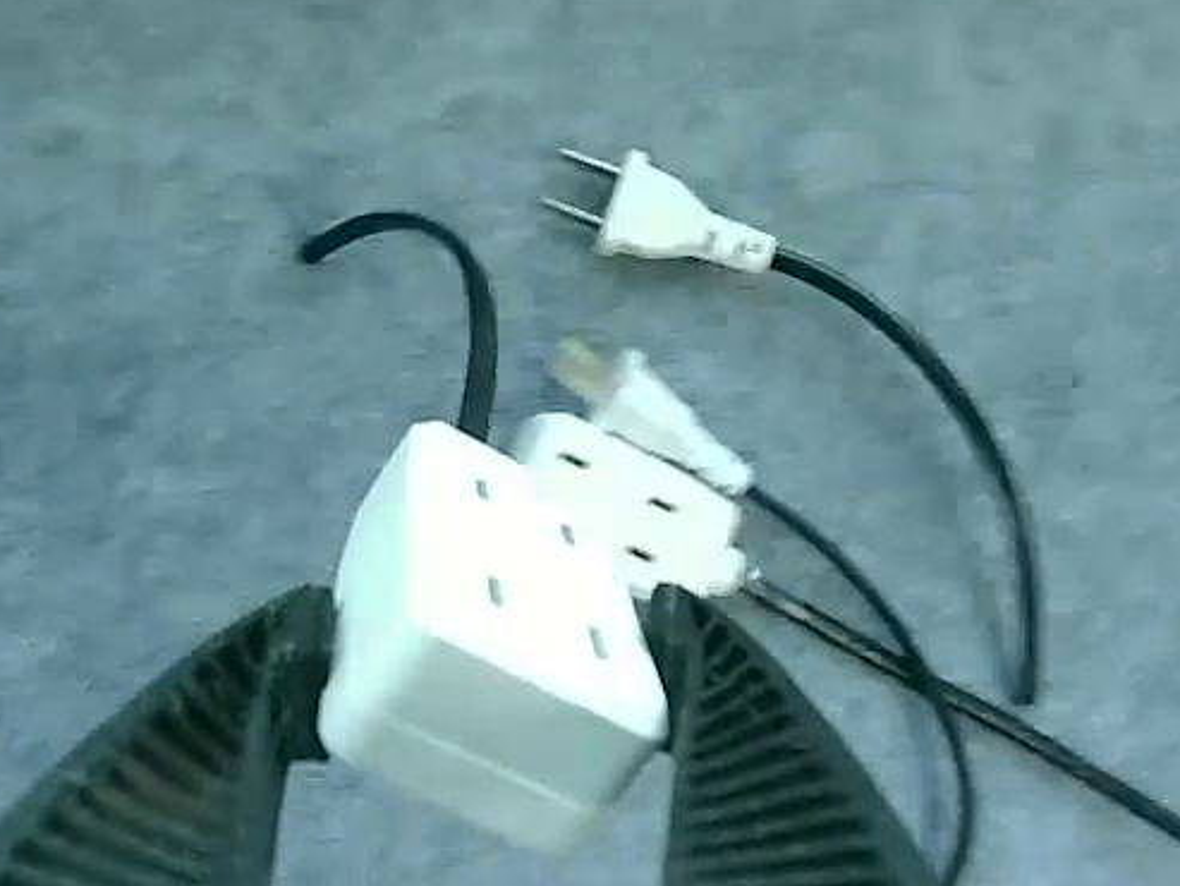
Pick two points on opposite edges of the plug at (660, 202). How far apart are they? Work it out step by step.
Physical size ≈ 2.1 cm
Edges: (654, 258), (664, 170)
Apparent size = sqrt((664 - 654)^2 + (258 - 170)^2) = 89 px
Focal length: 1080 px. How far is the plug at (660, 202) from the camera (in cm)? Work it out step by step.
Depth = focal length * physical size / apparent size = 1080 * 2.1 / 89 = 25.5 cm
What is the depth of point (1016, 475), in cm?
25.7
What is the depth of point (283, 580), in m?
0.25
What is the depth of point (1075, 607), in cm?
25.4
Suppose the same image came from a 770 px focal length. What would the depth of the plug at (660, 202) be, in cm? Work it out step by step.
Depth = focal length * physical size / apparent size = 770 * 2.1 / 89 = 18.2 cm
